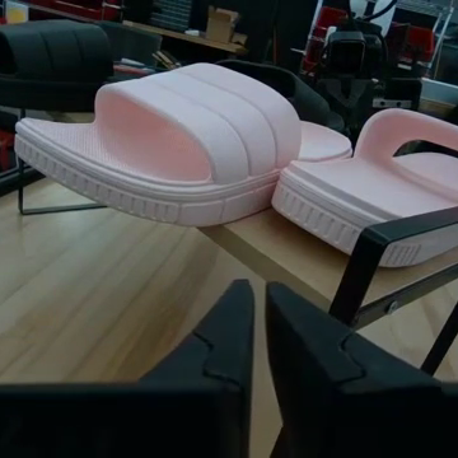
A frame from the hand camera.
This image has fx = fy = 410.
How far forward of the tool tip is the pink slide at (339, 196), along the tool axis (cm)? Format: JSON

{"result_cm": 8.0}

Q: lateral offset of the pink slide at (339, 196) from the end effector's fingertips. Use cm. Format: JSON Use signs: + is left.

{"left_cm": -4.2}

